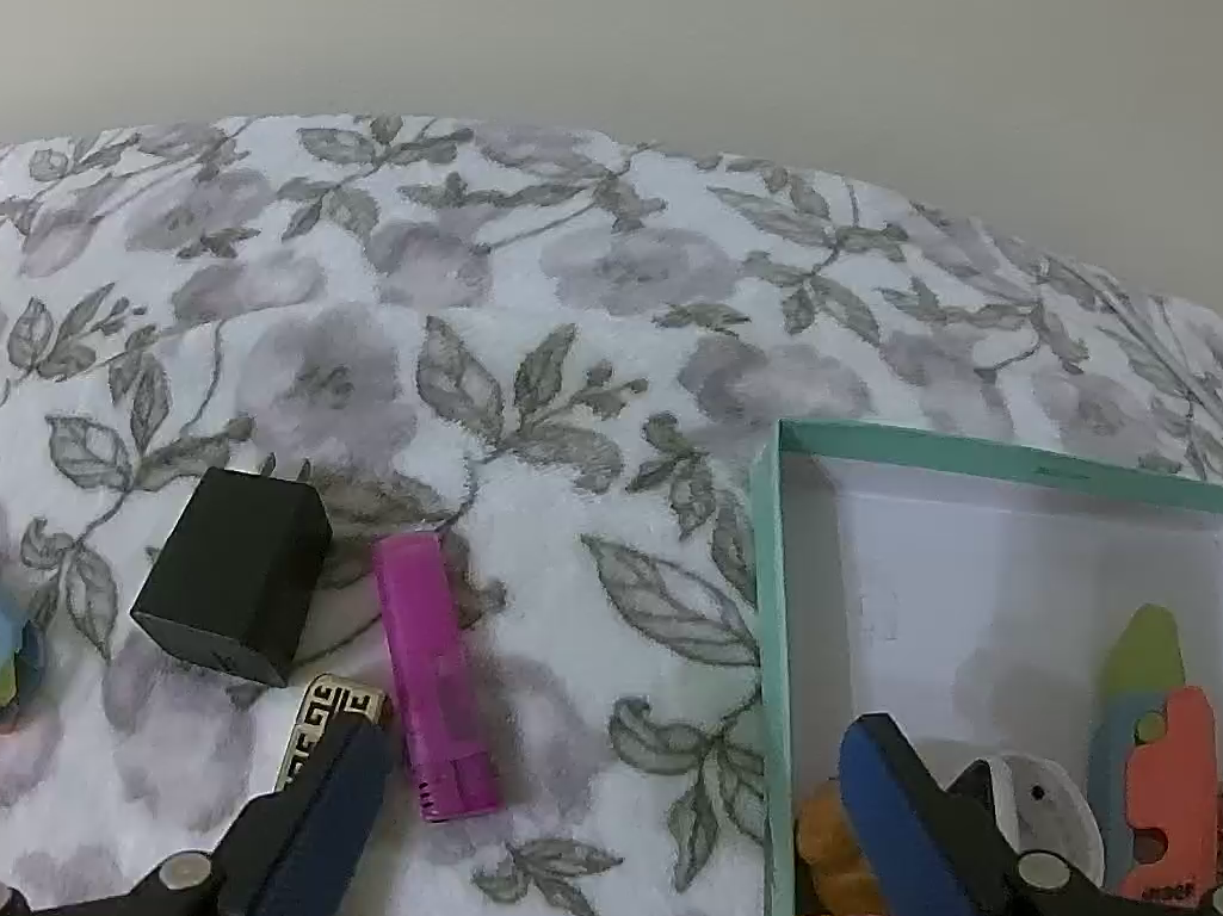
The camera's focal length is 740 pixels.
In standard pixel coordinates, does the black charger have a smaller x-coordinate than the purple lighter? Return JSON. Answer: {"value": "yes"}
Horizontally in the camera view, the space between the purple lighter and the black charger lies on which side of the purple lighter, left or right? Return JSON. Answer: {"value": "left"}
